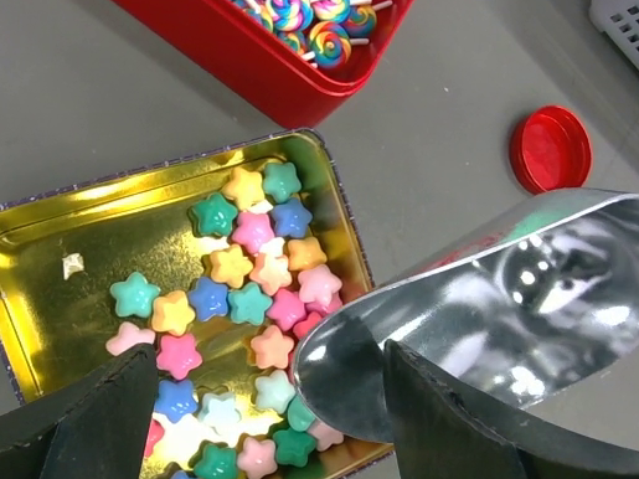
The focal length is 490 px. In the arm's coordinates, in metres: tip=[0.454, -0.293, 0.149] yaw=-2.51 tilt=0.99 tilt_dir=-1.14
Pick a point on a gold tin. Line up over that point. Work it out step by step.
Gold tin: at (127, 222)
Spot straight below the gripper: (206, 346)
Error right in the image ≈ -0.043 m
Error up in the image ≈ 0.065 m
Image right, in the arm's axes = (cos(yaw), sin(yaw)) = (cos(-2.51), sin(-2.51)) = (-0.807, -0.590)
Image up, in the arm's axes = (-sin(yaw), cos(yaw)) = (0.590, -0.807)
Move = error right × image right + error up × image up = -0.043 × (-0.807, -0.590) + 0.065 × (0.590, -0.807) = (0.073, -0.027) m
Goal = tip + move = (0.454, -0.293) + (0.073, -0.027) = (0.527, -0.320) m
Distance to move = √(0.073² + (-0.027)²) = 0.078 m
Already lined up (within 0.02 m)? 0.078 ≥ 0.02, so no
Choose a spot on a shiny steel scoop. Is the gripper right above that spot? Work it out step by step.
Shiny steel scoop: at (540, 298)
Spot straight below the gripper: (206, 346)
Error right in the image ≈ 0.083 m
Error up in the image ≈ 0.017 m
Image right, in the arm's axes = (cos(yaw), sin(yaw)) = (cos(-2.51), sin(-2.51)) = (-0.807, -0.590)
Image up, in the arm's axes = (-sin(yaw), cos(yaw)) = (0.590, -0.807)
Move = error right × image right + error up × image up = 0.083 × (-0.807, -0.590) + 0.017 × (0.590, -0.807) = (-0.057, -0.063) m
Goal = tip + move = (0.454, -0.293) + (-0.057, -0.063) = (0.397, -0.356) m
Distance to move = √((-0.057)² + (-0.063)²) = 0.085 m
Lined up (within 0.02 m)? 0.085 ≥ 0.02, so no
